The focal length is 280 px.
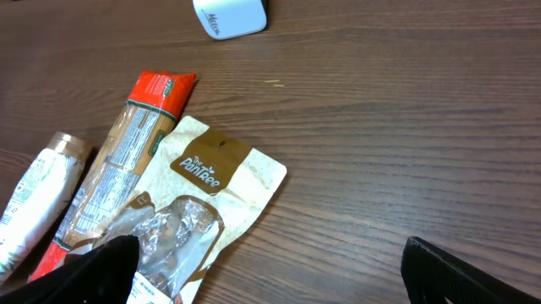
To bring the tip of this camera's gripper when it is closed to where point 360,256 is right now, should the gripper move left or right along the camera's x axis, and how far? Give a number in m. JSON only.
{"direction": "right", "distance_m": 0.080}

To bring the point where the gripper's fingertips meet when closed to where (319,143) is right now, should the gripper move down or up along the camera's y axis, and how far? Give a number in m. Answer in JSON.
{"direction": "up", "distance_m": 0.042}

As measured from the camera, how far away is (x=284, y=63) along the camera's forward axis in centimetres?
34.3

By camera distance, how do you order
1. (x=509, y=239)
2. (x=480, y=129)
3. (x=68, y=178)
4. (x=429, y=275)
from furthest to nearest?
(x=68, y=178) → (x=480, y=129) → (x=509, y=239) → (x=429, y=275)

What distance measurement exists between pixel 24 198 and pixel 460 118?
18.52 inches

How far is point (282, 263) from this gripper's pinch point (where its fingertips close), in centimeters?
17.4

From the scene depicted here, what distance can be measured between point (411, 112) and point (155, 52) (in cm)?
38.1

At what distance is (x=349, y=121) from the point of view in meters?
0.286

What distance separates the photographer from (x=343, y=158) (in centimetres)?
27.3

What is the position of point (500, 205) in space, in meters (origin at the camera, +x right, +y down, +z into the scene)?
(0.186, 0.044, 0.218)

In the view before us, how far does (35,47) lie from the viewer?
1.874 feet

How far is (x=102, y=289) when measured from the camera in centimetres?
7.9

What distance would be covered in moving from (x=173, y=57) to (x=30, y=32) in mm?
447

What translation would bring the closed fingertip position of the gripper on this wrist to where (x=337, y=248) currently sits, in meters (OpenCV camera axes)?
(0.062, 0.052, 0.149)

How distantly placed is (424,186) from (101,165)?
0.345m

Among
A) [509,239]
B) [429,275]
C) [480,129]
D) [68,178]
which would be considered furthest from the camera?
[68,178]

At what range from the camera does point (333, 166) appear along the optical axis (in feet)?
0.895

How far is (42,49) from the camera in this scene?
1.837 ft

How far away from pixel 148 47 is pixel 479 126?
459 millimetres

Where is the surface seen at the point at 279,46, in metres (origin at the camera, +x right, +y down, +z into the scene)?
(0.015, -0.137, 0.357)

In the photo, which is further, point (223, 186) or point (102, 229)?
point (102, 229)

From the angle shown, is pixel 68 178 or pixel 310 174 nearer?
pixel 310 174

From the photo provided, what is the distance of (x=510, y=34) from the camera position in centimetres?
26.7

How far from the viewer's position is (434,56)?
0.931ft

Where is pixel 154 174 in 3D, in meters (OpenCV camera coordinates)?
(-0.123, 0.026, 0.297)

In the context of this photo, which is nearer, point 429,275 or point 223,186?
point 429,275

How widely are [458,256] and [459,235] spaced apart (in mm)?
16
